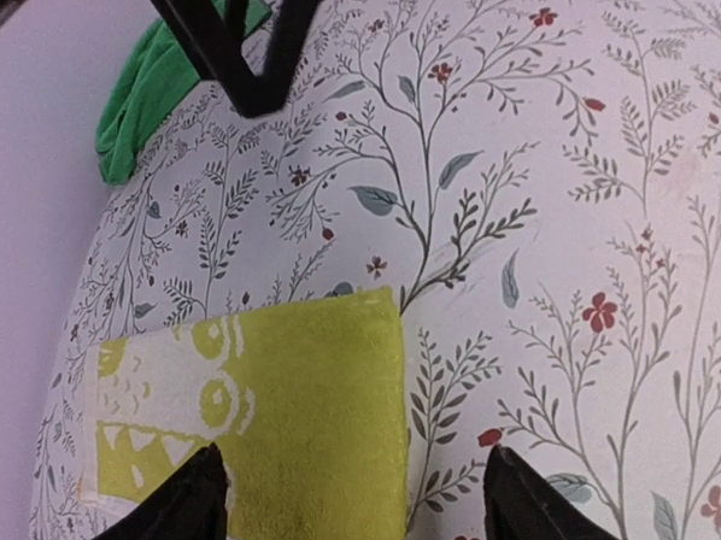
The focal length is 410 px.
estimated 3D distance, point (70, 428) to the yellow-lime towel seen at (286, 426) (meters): 0.27
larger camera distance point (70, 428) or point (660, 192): point (70, 428)
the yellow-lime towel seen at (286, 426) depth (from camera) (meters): 0.17
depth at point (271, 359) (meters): 0.19
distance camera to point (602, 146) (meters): 0.16
